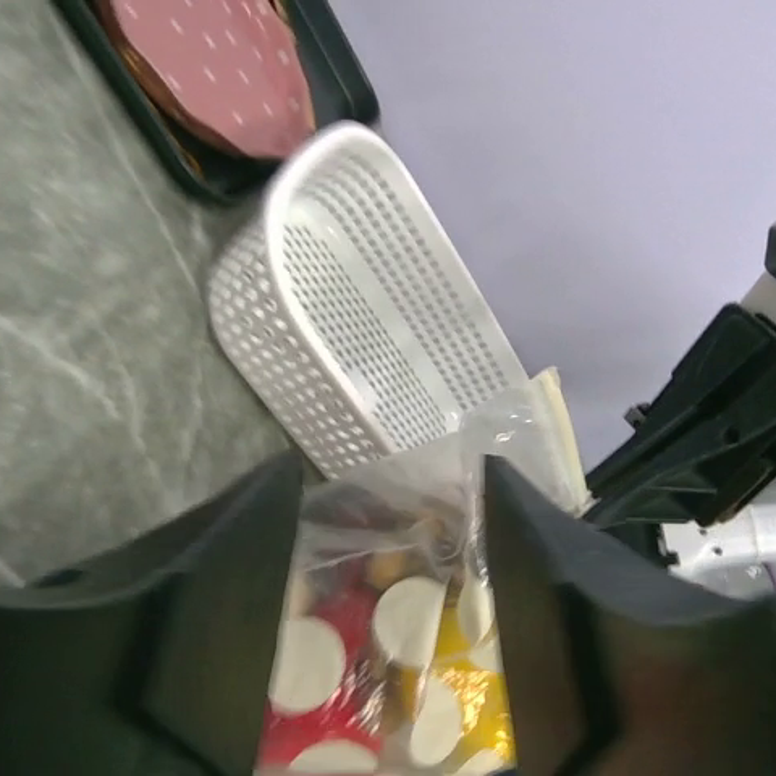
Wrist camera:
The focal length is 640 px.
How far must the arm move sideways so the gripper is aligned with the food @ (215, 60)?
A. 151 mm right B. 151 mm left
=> B. 151 mm left
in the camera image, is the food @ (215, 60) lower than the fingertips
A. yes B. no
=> B. no
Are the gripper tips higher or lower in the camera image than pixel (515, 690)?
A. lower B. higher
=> B. higher
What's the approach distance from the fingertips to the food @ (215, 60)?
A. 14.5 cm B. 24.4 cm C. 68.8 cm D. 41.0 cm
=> D. 41.0 cm
